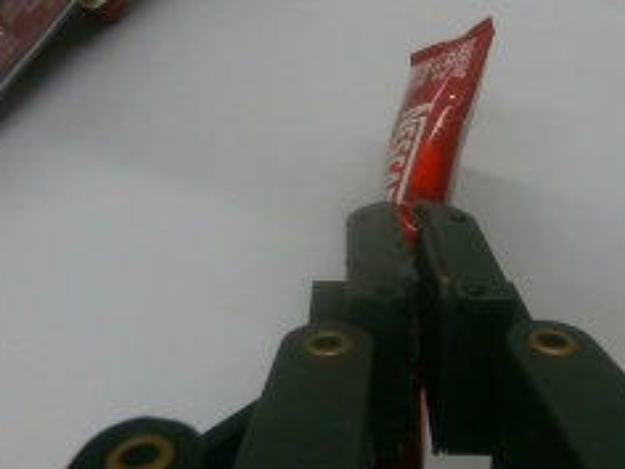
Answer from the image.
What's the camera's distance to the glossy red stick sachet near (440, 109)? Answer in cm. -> 13.2
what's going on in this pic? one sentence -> A dark gripper is holding a red Nescafe stick sachet over a plain pale surface, with part of a dark red object in the top left corner.
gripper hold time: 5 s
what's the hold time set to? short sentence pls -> The gripper hold time is 5 s.
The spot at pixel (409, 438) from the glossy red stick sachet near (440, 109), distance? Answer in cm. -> 7.8
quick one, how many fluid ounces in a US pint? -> 16 US fluid ounces
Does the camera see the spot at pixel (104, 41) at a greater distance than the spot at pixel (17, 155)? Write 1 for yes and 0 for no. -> 1
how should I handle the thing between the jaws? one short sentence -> Grip it gently so the thin packaging doesn't burst or tear.
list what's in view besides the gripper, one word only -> Sachet
